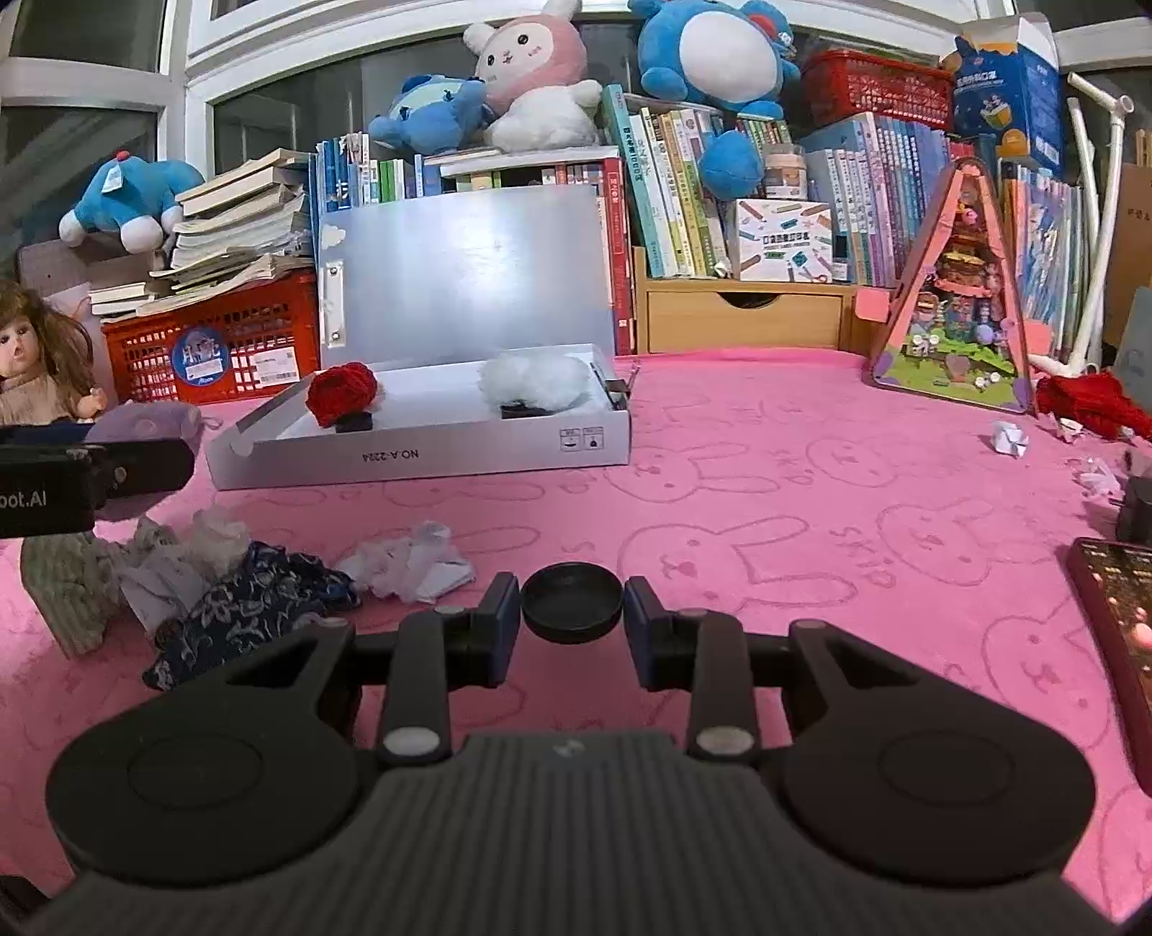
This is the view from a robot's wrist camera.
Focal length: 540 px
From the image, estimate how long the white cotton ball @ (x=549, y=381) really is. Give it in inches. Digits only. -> 3.6
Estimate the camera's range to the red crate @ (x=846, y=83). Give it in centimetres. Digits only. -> 49.0
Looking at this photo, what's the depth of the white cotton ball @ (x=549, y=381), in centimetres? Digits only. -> 41.8
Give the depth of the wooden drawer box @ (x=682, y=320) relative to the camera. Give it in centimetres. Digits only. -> 57.3
